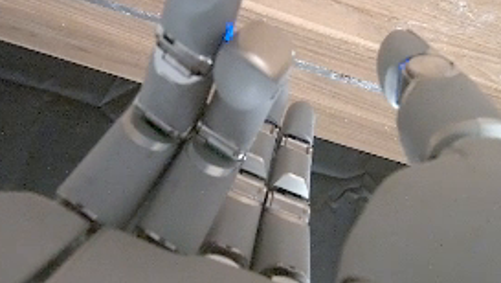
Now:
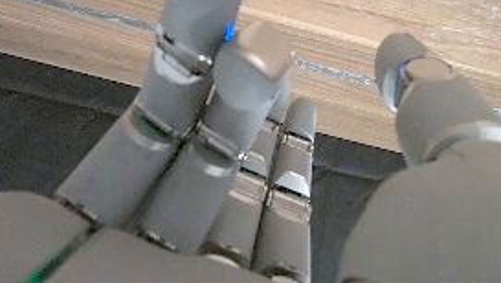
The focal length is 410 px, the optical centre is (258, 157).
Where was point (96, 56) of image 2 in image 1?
[52, 33]
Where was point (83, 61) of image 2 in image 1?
[39, 39]
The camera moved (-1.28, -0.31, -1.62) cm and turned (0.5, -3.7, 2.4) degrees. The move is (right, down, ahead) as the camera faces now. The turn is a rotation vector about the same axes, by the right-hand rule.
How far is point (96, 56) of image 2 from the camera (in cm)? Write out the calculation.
Same point in image 1: (52, 33)
Lens distortion: small, but non-square pixels can throw off triangulation
Depth by eye ≈ 53.0 cm
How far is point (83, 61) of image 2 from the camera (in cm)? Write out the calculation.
Same point in image 1: (39, 39)
Lens distortion: small, but non-square pixels can throw off triangulation
Depth by eye ≈ 57.0 cm
